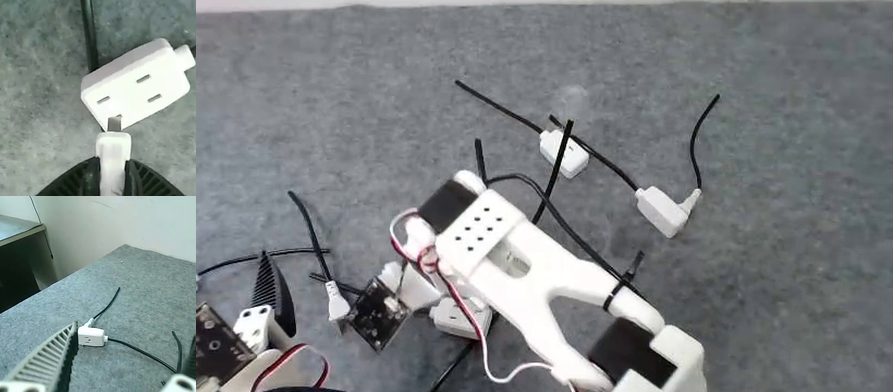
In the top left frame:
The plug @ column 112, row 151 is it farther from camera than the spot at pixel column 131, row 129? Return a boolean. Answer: false
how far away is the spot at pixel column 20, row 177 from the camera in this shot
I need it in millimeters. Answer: ~203 mm
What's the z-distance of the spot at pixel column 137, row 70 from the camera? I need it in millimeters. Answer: ~140 mm
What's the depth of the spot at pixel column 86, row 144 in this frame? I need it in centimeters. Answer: ~18.5 cm
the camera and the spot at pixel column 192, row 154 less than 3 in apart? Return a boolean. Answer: false
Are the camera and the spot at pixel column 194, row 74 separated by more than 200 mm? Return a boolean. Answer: false
